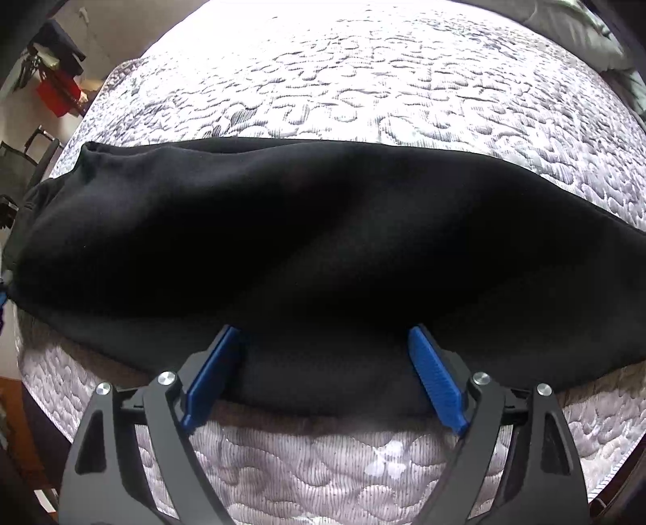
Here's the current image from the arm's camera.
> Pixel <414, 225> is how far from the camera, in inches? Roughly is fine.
4 in
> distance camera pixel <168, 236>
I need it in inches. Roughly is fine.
4 in
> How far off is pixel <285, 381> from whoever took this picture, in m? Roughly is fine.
0.10 m
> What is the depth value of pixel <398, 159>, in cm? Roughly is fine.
10 cm
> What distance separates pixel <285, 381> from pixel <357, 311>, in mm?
46 mm
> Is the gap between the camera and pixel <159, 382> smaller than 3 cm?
no
